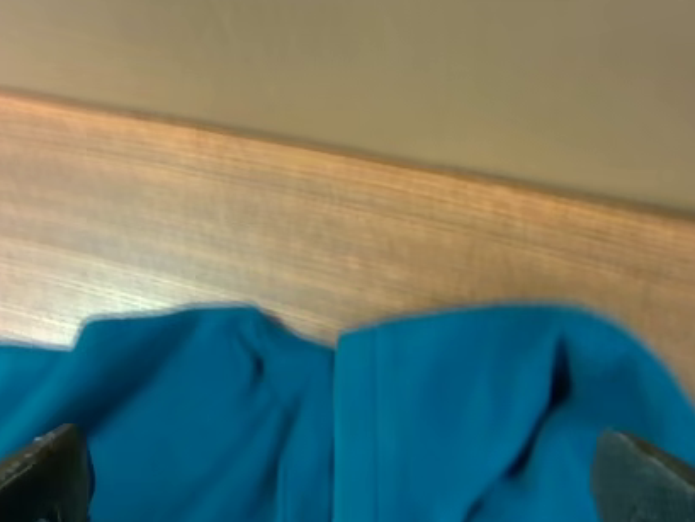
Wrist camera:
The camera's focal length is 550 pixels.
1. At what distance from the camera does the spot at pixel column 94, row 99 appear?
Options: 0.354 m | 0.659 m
0.354 m
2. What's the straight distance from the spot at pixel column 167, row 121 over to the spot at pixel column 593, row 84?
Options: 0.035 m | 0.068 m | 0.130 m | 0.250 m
0.250 m
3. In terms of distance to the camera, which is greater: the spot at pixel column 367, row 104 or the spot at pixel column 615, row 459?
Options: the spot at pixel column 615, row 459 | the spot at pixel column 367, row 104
the spot at pixel column 367, row 104
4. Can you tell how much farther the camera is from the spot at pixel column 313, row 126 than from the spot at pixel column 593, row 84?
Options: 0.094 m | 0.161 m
0.094 m
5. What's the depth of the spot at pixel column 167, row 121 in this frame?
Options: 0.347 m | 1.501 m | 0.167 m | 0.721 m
0.347 m
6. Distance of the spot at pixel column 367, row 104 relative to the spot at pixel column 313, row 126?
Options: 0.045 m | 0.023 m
0.045 m
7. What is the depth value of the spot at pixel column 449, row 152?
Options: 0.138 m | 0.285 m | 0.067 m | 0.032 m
0.285 m
